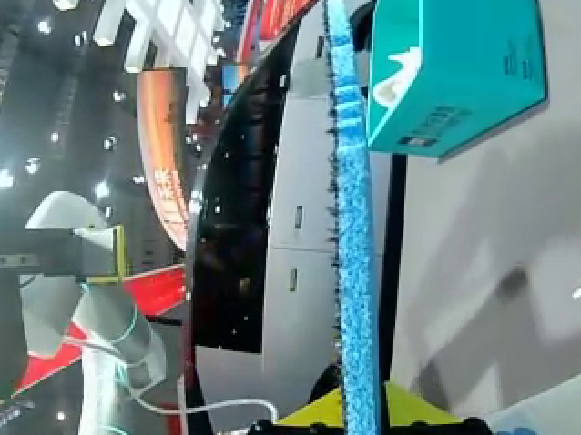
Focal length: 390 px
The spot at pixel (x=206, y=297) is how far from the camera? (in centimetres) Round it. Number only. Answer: 269
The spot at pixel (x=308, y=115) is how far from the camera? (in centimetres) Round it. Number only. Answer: 262
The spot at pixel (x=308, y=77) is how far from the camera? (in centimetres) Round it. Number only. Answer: 83
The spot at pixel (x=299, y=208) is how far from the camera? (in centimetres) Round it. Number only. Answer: 258
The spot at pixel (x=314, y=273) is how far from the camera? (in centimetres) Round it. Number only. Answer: 253
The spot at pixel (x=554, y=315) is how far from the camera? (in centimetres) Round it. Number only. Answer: 28
